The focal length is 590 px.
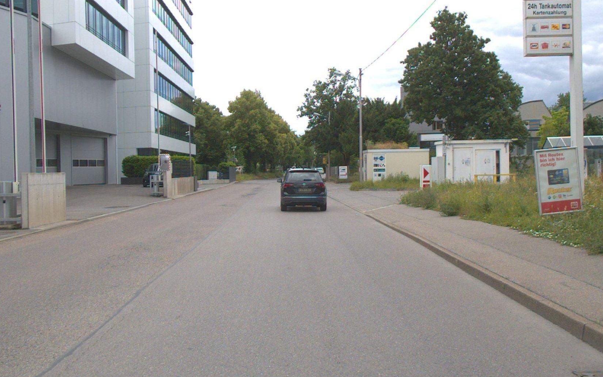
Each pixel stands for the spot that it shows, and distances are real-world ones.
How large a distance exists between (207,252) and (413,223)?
20.8 ft

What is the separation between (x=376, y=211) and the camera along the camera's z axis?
21238 millimetres

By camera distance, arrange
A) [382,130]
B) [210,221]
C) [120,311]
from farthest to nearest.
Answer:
1. [382,130]
2. [210,221]
3. [120,311]

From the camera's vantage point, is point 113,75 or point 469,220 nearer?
point 469,220

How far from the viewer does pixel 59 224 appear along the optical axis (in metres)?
16.8

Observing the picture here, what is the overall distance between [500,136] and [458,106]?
164 inches

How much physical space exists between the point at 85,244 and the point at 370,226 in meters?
7.26

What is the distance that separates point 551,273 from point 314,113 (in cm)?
6683

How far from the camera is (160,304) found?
693 cm

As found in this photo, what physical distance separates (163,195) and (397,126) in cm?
3389

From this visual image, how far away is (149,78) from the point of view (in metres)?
52.4

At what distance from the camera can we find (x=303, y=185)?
22.1 m

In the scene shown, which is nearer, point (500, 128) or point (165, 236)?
point (165, 236)

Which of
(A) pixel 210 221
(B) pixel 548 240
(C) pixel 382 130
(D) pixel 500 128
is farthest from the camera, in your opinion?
(C) pixel 382 130

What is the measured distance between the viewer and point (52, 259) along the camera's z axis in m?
10.6

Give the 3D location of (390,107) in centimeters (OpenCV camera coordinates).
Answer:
(966, -844, 6396)

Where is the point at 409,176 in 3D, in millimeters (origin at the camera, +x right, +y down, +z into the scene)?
(8500, -892, 46422)

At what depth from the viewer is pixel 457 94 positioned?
49350 mm

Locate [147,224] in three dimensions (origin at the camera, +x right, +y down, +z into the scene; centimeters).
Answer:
(-460, 101, 1745)

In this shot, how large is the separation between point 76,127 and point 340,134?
3325 centimetres

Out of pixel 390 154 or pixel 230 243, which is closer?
pixel 230 243

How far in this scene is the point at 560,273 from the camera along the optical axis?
7.74 m

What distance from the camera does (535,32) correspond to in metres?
14.8
